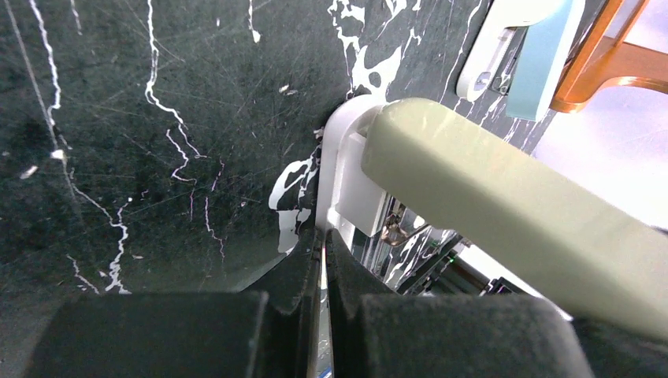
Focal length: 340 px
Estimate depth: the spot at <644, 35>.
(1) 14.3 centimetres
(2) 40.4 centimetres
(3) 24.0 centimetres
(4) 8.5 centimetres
2
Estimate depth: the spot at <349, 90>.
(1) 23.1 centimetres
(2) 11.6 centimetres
2
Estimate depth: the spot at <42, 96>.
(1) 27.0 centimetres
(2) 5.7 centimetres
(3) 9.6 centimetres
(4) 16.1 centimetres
2
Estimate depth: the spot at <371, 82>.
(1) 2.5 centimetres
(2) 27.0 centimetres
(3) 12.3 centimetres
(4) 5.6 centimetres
3
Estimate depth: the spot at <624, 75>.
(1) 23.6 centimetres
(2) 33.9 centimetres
2
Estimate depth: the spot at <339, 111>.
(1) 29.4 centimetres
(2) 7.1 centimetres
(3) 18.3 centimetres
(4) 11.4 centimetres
4
